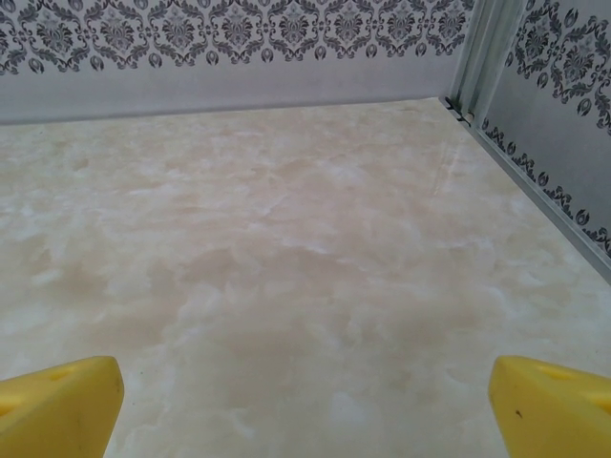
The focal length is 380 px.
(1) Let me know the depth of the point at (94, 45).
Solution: The point at (94, 45) is at a depth of 0.380 meters.
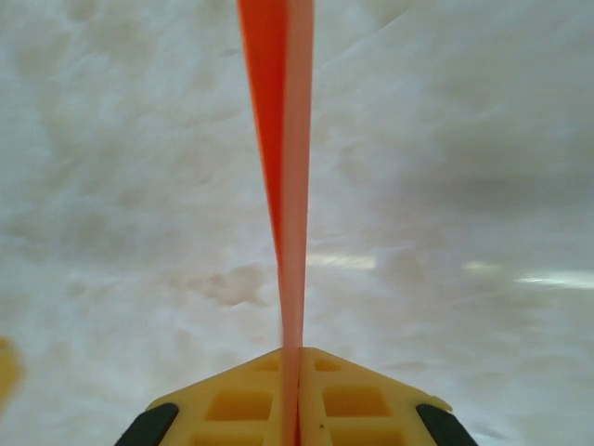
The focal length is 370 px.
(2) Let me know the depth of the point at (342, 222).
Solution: The point at (342, 222) is at a depth of 0.218 meters.
